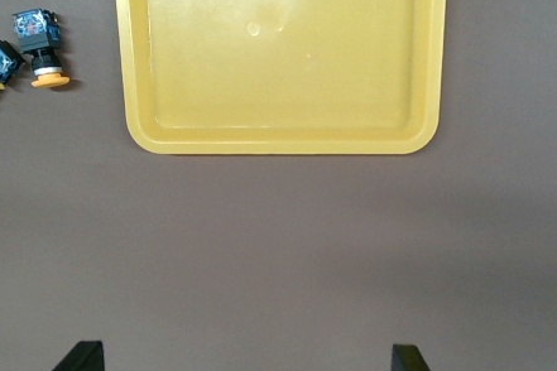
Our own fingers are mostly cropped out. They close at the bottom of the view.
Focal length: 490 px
What's the forward offset of the yellow tray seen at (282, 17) from the fingertips along the tool axis? (in metres) Just the number.
0.383
vertical offset of the yellow tray from the tool axis in the gripper frame? (in metres) Just the number. Count down as positive.
-0.189
In which direction and by how much should the end effector translate sideways to align with the yellow tray? (in metres) Just the number. Use signs: + is right.
0.012
